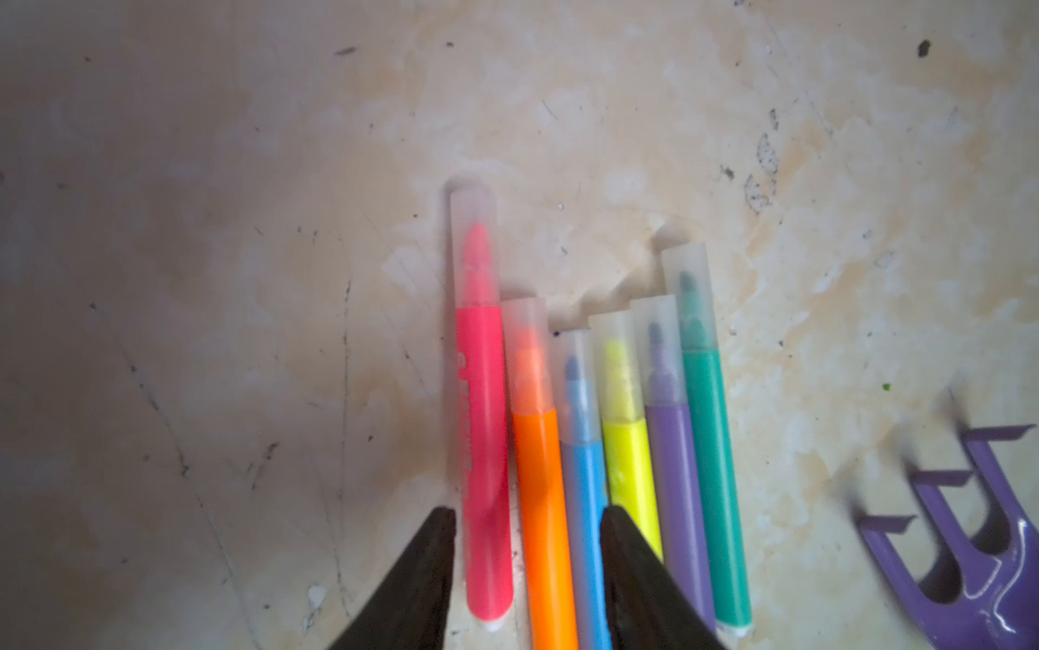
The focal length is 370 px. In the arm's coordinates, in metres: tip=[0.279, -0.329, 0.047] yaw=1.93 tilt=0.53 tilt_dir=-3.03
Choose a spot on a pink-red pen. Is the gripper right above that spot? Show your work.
Pink-red pen: at (483, 449)
Spot straight below the gripper: (514, 488)
Gap right in the image: about -0.010 m
Gap up in the image: about 0.013 m
Image right, in the arm's axes = (cos(yaw), sin(yaw)) = (cos(1.93), sin(1.93)) = (-0.352, 0.936)
Image up, in the arm's axes = (-sin(yaw), cos(yaw)) = (-0.936, -0.352)
Move = gap right * image right + gap up * image up = -0.010 * (-0.352, 0.936) + 0.013 * (-0.936, -0.352) = (-0.009, -0.014) m
Goal = tip + move = (0.279, -0.329) + (-0.009, -0.014) = (0.270, -0.343) m
Length of the move = sqrt((-0.009)^2 + (-0.014)^2) = 0.017 m
Lined up (within 0.02 m)? 0.017 < 0.02, so yes
